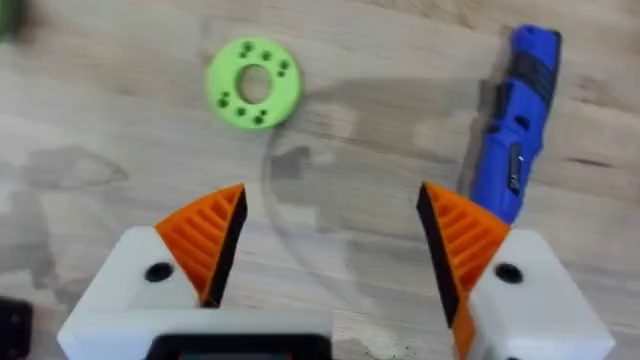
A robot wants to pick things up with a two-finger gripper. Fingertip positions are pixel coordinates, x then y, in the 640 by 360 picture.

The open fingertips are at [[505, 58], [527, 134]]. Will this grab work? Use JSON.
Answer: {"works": false, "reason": "too_narrow"}

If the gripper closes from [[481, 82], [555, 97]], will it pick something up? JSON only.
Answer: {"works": true}

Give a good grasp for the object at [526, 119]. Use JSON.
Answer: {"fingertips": [[467, 121], [549, 133]]}

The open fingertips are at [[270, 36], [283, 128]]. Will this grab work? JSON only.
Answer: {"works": true}

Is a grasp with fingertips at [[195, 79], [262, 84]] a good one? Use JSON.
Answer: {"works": true}

